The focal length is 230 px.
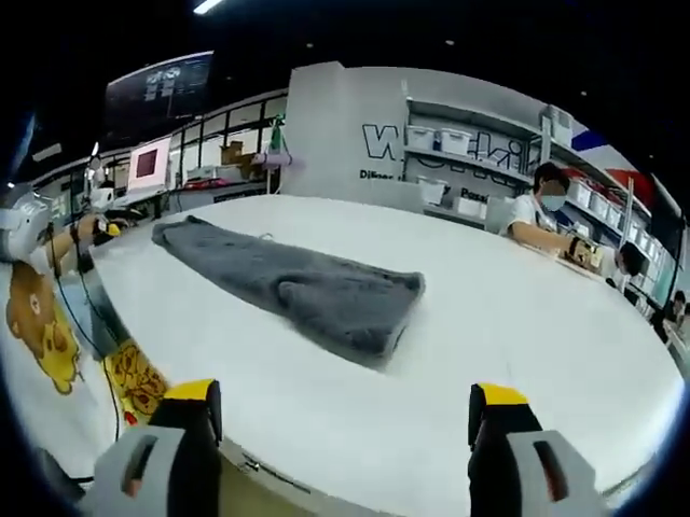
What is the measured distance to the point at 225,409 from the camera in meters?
0.139

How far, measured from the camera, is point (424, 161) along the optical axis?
2356mm

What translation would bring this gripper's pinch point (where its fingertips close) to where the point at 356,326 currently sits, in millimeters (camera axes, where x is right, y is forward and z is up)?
(-1, 91, 5)

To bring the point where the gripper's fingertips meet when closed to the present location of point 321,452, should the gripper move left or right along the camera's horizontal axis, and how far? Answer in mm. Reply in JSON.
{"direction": "left", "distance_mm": 28}

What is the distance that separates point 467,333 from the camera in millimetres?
257

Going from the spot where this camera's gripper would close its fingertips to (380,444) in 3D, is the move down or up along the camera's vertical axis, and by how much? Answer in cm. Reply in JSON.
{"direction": "down", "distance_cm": 6.8}

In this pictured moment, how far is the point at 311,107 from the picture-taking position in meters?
2.373

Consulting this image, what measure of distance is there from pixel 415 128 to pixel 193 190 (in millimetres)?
2505

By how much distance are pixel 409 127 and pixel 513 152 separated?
1.434 meters

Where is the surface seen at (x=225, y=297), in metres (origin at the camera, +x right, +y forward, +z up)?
(-0.167, 0.281, -0.031)

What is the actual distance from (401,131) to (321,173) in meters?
1.178

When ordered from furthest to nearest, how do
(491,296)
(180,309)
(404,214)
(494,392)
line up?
(404,214) → (491,296) → (180,309) → (494,392)

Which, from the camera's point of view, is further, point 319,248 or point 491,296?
point 319,248

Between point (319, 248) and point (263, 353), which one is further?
point (319, 248)

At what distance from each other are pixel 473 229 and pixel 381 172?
194.5 cm

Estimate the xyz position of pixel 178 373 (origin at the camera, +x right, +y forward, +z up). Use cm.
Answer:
(-15.9, 15.6, -9.2)

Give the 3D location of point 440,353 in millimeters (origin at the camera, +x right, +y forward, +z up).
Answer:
(103, 223, -86)

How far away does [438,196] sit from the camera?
208.9cm

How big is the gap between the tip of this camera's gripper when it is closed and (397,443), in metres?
0.074

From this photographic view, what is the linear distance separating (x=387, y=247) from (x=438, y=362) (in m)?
0.368

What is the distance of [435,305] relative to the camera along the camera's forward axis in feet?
1.037

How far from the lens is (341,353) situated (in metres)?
0.217

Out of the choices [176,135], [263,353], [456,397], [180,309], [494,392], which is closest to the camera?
[494,392]

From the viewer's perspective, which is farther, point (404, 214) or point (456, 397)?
point (404, 214)

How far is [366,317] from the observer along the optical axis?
0.246 meters

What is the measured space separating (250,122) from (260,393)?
466.5cm

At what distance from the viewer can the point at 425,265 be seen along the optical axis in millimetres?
458
